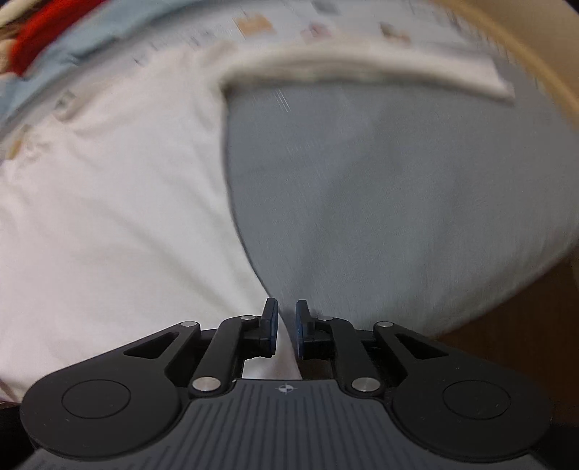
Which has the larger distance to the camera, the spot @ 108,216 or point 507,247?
spot @ 108,216
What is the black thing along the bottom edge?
A robot gripper
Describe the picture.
A black two-jawed gripper is over a white cloth lying on a grey fabric surface, with a dark brown area at the lower right.
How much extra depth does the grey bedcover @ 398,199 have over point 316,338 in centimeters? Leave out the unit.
12.9
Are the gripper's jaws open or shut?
The gripper's jaws are slightly open, with a narrow gap between the tips.
